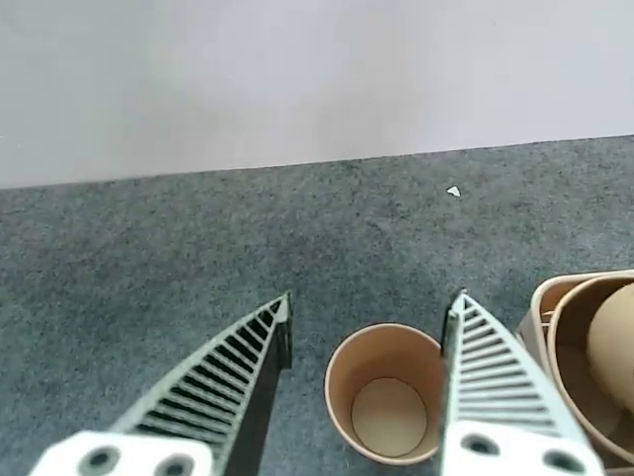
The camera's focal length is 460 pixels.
The point at [568, 78] appears at a camera distance of 37 centimeters.
For the point at [92, 393] versus the point at [88, 235], the deeper object is the point at [88, 235].
In this image, the point at [77, 91] is behind the upright paper cup @ [385, 404] by roughly 5 centimeters.
The depth of the point at [546, 181] is 40 centimeters.
